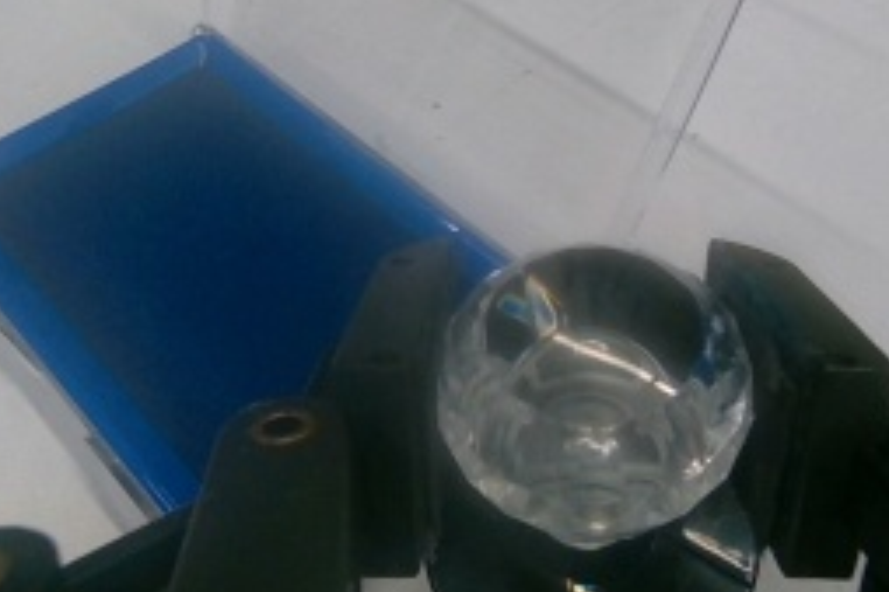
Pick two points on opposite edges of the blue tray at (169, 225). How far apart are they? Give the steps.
True size ≈ 8.4 cm
Opposite edges: (32, 356), (335, 124)
Size in pixels = √((335 - 32)² + (356 - 124)²) = 382 px
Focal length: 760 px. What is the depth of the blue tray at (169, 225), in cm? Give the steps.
Depth = focal length · true size / size in pixels = 760 · 8.4 / 382 = 16.7 cm
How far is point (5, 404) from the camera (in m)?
0.161
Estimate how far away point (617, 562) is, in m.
0.091
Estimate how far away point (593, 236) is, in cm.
19.1
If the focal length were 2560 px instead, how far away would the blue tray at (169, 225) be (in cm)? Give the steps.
Depth = focal length · true size / size in pixels = 2560 · 8.4 / 382 = 56.3 cm
